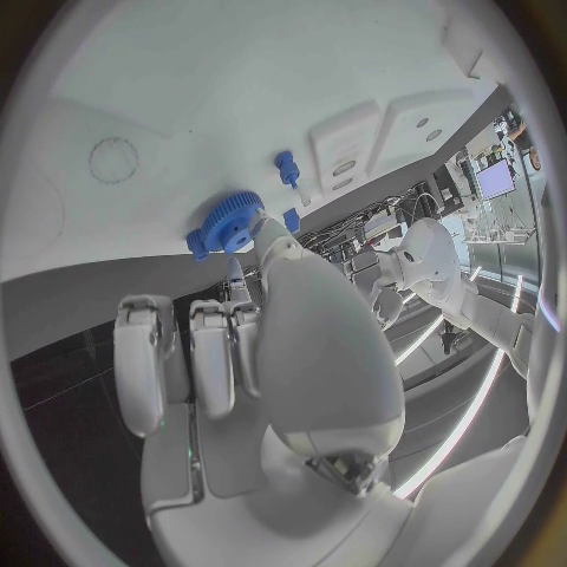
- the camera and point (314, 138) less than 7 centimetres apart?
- No
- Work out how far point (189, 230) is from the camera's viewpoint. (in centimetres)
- I'd estimate 13.2 centimetres.
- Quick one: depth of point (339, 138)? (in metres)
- Estimated at 0.089 metres.
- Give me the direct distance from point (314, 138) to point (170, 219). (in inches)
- I get 4.4 inches.
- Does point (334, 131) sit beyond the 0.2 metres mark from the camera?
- No
